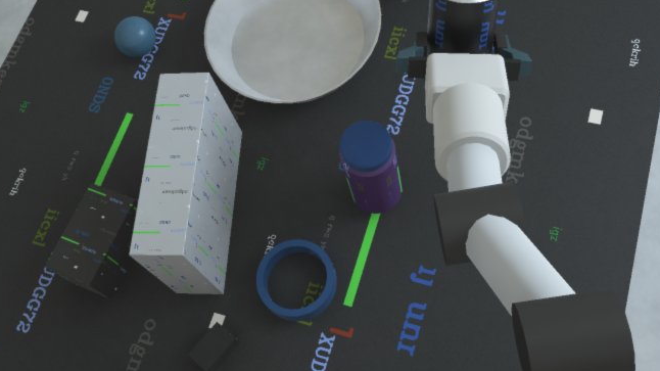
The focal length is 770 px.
camera range to the jar seen at column 371, row 166	813 mm
Euclidean the spot at column 188, row 214–the pan seen at column 305, row 21	380 mm
range to the pan seen at column 305, row 21	1059 mm
depth at the can seen at column 463, row 11	713 mm
the spot at column 188, row 214 observed depth	804 mm
